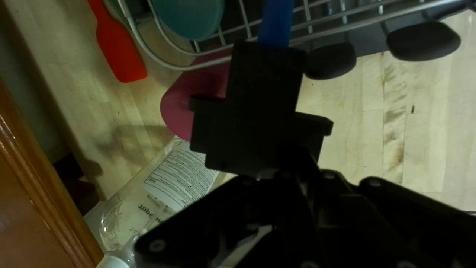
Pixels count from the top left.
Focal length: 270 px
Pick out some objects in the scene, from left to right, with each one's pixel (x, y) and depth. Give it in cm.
red spatula: [115, 42]; 38.3 cm
clear plastic bottle: [178, 176]; 32.8 cm

